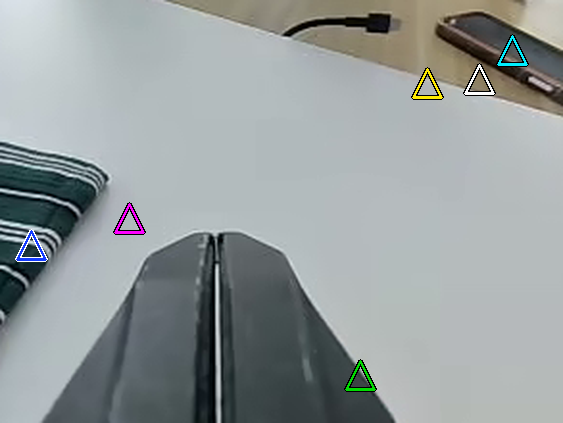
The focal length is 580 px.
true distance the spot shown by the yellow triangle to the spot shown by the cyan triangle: 5.0in
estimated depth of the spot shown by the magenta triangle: 9.2in
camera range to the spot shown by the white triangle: 18.0in
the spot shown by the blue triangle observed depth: 8.0in
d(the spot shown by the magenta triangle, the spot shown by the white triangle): 12.6in
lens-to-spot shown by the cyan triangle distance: 19.2in
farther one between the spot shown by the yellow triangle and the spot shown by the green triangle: the spot shown by the yellow triangle
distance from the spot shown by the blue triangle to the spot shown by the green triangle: 6.7in
